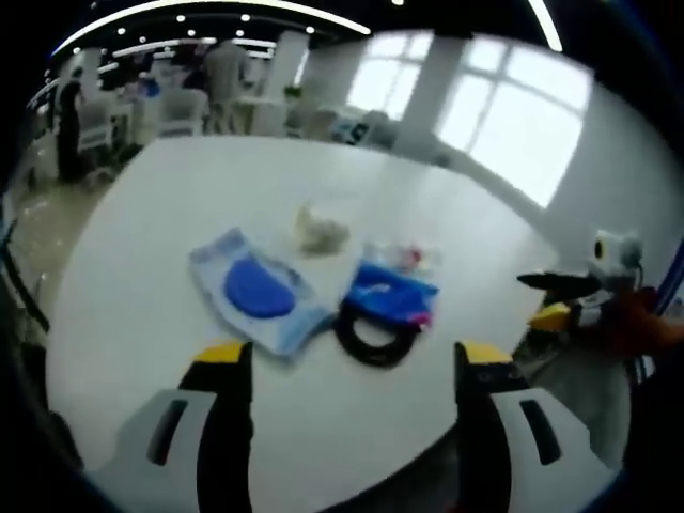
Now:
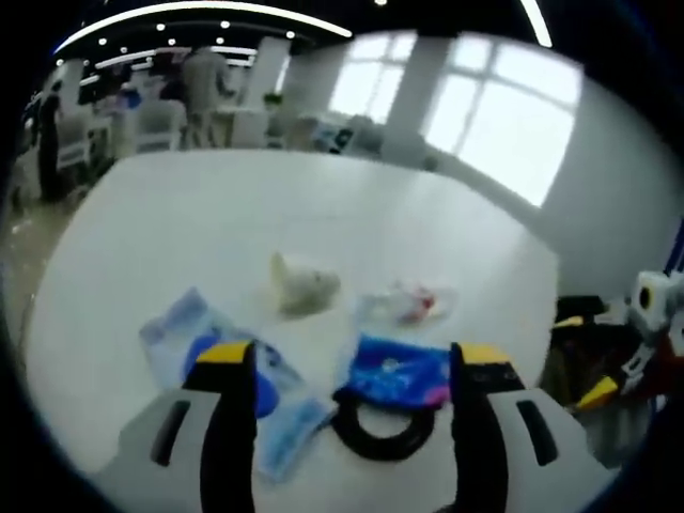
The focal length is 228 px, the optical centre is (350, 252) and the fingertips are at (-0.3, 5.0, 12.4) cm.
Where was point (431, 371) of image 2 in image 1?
[415, 299]
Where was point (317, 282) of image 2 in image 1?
[332, 228]
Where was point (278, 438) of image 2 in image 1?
[292, 329]
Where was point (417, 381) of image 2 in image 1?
[403, 303]
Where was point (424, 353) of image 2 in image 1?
[411, 284]
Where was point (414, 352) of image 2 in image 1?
[402, 281]
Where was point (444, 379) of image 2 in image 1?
[425, 308]
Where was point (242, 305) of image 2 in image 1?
[271, 243]
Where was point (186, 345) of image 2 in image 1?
[228, 264]
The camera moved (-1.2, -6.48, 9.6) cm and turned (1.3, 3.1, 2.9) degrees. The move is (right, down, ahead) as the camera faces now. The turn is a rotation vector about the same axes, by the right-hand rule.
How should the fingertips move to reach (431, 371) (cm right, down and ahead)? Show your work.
Match in image 1: (415, 299)
Lens distortion: too large to triangulate
Depth by eye ~ 21.6 cm
Right of the camera ~ 8.9 cm
Down from the camera ~ 13.2 cm
Offset = (right, down, depth) - fingertips = (8.9, 13.2, 21.6) - (-0.3, 5.0, 12.4) = (9.2, 8.2, 9.2) cm
Between the fingers? no
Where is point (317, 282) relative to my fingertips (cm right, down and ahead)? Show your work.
Match in image 1: (332, 228)
Lens distortion: small
Corrected for the turn = (332, 228) rotated by (-1.3, -3.1, -2.9) degrees = (319, 234)
Disparity in y = 234 - 282 = -48 px
Pixels from centre = 234 - 252 = -18 px
Depth = (focal length * move down - pixels from centre * move ahead) / disparity = (228 * (-6.48) - (-18) * 9.6) / (-48) = (-1477.44 - (-172.8)) / (-48) = -1304.64 / (-48) = 27.2 cm
Right of the camera = (x - centre x) * depth / focal length = (317 - 350) * 27.2 / 228 = -3.9 cm
Down from the camera = (y - centre y) * depth / focal length = (282 - 252) * 27.2 / 228 = 3.6 cm
Offset = (right, down, depth) - fingertips = (-3.9, 3.6, 27.2) - (-0.3, 5.0, 12.4) = (-3.6, -1.4, 14.8) cm
Between the fingers? no
